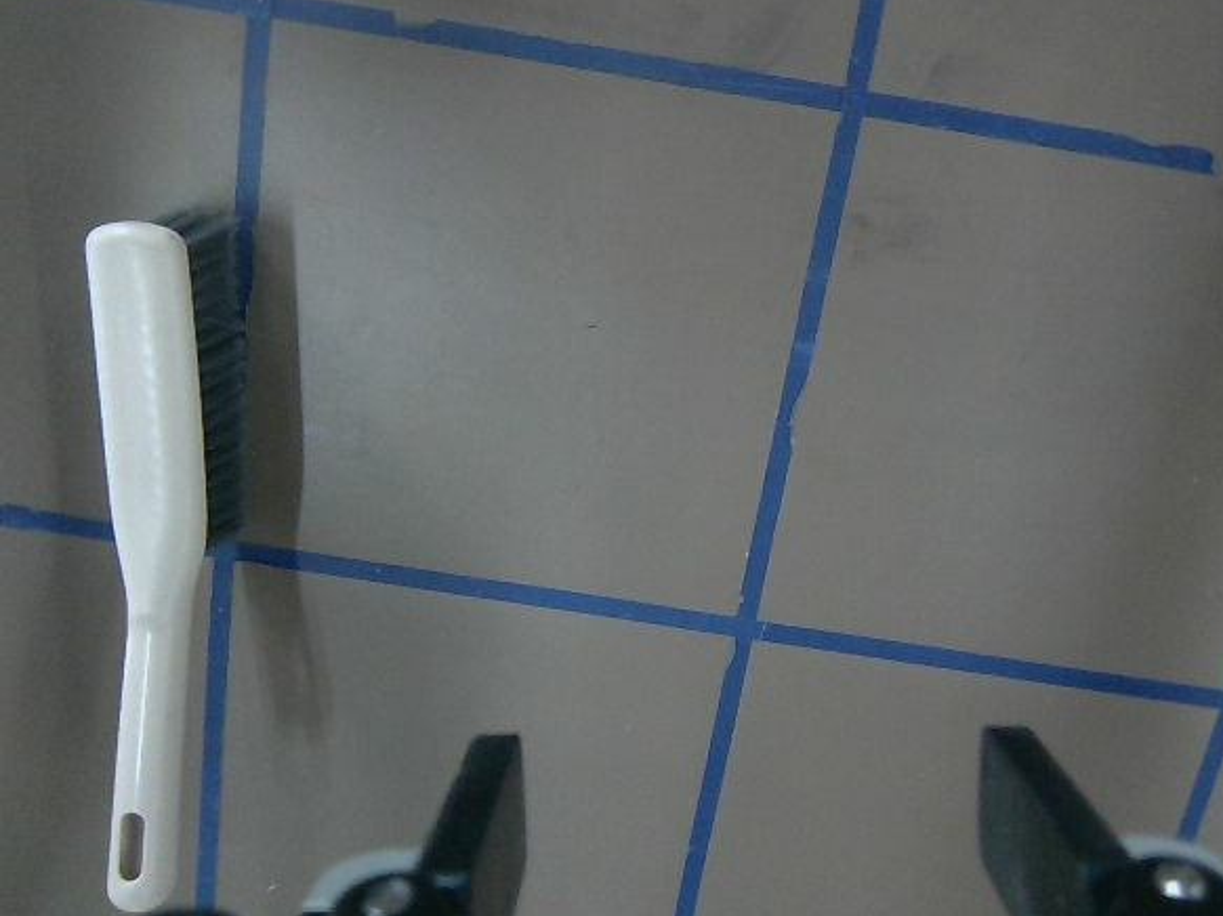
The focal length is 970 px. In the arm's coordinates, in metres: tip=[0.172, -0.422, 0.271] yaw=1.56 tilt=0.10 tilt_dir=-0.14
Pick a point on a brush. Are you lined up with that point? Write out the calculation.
Brush: at (160, 276)
Spot straight below the gripper: (713, 432)
Gap right in the picture ≈ -0.207 m
Gap up in the picture ≈ 0.075 m
Picture right, in the arm's axes = (cos(yaw), sin(yaw)) = (cos(1.56), sin(1.56)) = (0.011, 1.000)
Picture up, in the arm's axes = (-sin(yaw), cos(yaw)) = (-1.000, 0.011)
Move = gap right × picture right + gap up × picture up = -0.207 × (0.011, 1.000) + 0.075 × (-1.000, 0.011) = (-0.077, -0.206) m
Target = tip + move = (0.172, -0.422) + (-0.077, -0.206) = (0.095, -0.628) m
Distance to move = √((-0.077)² + (-0.206)²) = 0.220 m
Lined up (within 0.02 m)? 0.220 ≥ 0.02, so no
